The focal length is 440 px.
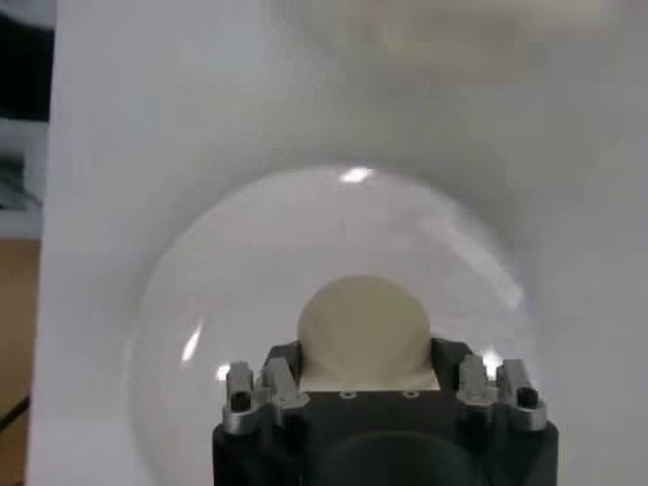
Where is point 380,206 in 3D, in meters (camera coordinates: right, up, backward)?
(0.044, 0.028, -0.333)

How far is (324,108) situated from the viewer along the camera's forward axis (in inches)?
13.81

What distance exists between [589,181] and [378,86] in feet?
0.644

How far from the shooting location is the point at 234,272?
33.6 centimetres

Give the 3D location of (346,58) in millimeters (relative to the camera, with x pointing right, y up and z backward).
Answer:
(18, 148, -352)

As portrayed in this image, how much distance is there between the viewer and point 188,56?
1.141 ft

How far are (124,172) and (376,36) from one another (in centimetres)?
22.7

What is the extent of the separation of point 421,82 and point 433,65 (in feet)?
0.057

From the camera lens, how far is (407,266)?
0.343m

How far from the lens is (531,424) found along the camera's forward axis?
0.456 ft

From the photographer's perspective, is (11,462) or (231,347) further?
(11,462)

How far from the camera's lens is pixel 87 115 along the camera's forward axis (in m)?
0.344

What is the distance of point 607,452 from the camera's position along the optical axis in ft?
1.170

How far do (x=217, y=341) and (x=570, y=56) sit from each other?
37.4 cm

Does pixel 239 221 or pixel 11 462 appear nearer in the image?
pixel 239 221

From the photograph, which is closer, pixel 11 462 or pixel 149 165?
pixel 149 165

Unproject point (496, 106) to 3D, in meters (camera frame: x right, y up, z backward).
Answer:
(0.144, 0.114, -0.356)

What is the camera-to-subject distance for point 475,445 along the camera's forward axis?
0.435ft

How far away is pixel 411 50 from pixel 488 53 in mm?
66

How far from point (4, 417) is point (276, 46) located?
1125mm

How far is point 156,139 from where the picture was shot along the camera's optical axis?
13.60 inches
